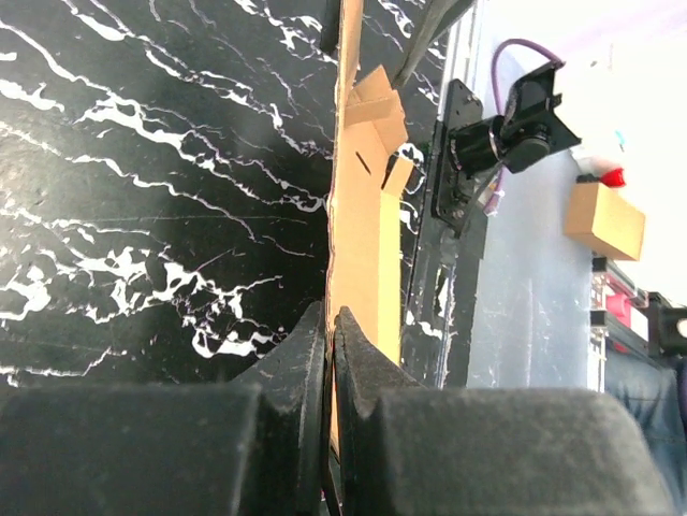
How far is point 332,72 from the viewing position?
1.360 feet

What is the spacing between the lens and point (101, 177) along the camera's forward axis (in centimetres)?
27.1

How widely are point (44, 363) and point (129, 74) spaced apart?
19.6 centimetres

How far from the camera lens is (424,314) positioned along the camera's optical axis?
0.47 m

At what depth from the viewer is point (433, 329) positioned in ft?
1.57

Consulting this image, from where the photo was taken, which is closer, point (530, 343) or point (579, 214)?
point (530, 343)

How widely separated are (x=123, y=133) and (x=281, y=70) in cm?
15.7

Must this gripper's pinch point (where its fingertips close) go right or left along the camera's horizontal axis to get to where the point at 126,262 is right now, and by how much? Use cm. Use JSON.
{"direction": "left", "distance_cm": 13.7}

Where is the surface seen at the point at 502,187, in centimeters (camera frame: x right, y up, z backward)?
(24.5, 10.7, -61.4)

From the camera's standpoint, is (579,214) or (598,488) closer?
(598,488)

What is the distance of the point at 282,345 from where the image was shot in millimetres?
104

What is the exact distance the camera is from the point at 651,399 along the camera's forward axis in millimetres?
960

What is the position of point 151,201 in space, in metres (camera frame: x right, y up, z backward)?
(-0.128, 0.041, -0.291)

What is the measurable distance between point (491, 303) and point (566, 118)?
24.9 cm

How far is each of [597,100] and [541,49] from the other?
0.431 feet

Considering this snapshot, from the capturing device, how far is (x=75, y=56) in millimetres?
269

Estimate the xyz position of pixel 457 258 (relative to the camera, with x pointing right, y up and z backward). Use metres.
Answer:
(0.151, 0.003, -0.521)

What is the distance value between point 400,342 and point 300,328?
0.34m

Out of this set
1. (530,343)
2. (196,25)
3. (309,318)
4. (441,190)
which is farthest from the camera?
(530,343)

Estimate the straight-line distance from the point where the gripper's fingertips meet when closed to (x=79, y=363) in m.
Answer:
0.19

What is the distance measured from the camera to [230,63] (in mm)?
341

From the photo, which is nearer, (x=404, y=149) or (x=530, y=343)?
(x=404, y=149)

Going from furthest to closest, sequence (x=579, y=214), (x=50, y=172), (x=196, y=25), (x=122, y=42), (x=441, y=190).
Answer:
(x=579, y=214)
(x=441, y=190)
(x=196, y=25)
(x=122, y=42)
(x=50, y=172)

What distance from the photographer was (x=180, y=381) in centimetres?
29.2

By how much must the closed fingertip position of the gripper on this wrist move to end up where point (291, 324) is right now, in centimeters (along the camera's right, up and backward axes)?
(-3.5, -3.4, -20.6)

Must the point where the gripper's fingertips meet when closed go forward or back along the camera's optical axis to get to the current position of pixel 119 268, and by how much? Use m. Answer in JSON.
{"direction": "forward", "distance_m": 0.124}

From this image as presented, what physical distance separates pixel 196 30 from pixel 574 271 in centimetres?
71.9
